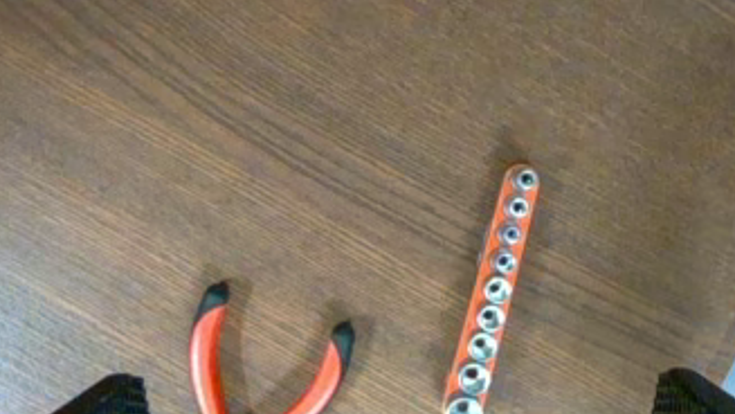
> distance the spot at (295, 221) and the spot at (715, 307)
Measure in cm.
20.3
> The spot at (666, 66) to the spot at (1, 327), how far, in cm?
33.6
> Depth of the spot at (666, 66) from the viewer, in cm?
33.9
> Is the spot at (522, 77) at less than 20 centimetres from the camera? (Y/N)
N
> Range to the spot at (1, 327), in cm?
35.0
> In this picture, how far from the camera is the spot at (715, 307), in cm?
34.1
> Could you work out the distance between the spot at (522, 77) and the spot at (300, 266), in cm?
13.7
